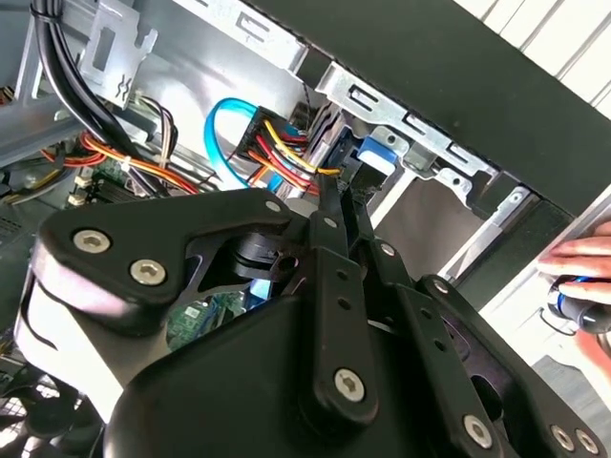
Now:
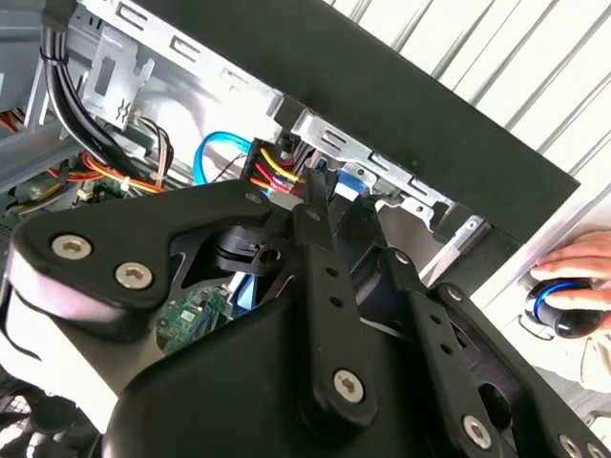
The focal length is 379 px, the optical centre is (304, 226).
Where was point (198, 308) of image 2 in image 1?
[203, 304]
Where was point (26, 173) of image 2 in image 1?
[17, 152]
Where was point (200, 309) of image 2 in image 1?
[205, 305]
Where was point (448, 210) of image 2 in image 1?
[490, 181]
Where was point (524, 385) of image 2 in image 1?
on the gripper
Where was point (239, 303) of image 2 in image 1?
[252, 292]
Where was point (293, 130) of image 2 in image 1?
[318, 88]
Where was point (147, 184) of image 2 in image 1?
[150, 165]
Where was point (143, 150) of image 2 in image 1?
[145, 134]
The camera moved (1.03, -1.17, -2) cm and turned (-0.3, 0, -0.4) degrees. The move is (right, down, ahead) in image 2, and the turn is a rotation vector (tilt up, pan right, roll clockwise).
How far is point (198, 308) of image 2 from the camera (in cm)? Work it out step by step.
Match in image 1: (203, 304)
Lens distortion: small
Corrected for the turn = (203, 304) rotated by (0.3, 0, 0.4) degrees = (203, 301)
Disparity in y = 301 - 308 = -7 px, too small to triangulate
Estimated depth ≈ 40.5 cm
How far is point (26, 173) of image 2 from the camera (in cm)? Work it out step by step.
Match in image 1: (17, 152)
Lens distortion: small
Corrected for the turn = (17, 152) rotated by (0.3, 0, 0.4) degrees = (17, 148)
Disparity in y = 148 - 173 = -25 px
Pixels from centre = 148 - 226 = -78 px
Depth = (focal length · move down - pixels from centre · move ahead) / disparity = (379 · (-1.17) - (-78) · (-2)) / (-25) = (-443.43 - 156) / (-25) = -599.43 / (-25) = 24.0 cm
